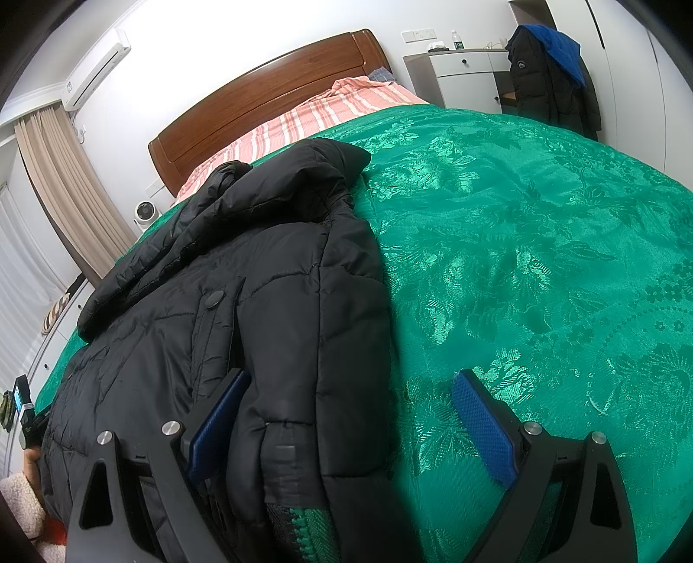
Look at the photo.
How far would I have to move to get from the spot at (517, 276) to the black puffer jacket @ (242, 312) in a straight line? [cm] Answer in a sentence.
The spot at (517, 276) and the black puffer jacket @ (242, 312) sit about 14.6 cm from each other.
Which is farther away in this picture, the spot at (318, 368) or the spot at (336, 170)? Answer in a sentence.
In this photo, of the spot at (318, 368) and the spot at (336, 170), the more distant one is the spot at (336, 170).
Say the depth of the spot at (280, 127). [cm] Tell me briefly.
The spot at (280, 127) is at a depth of 124.3 cm.
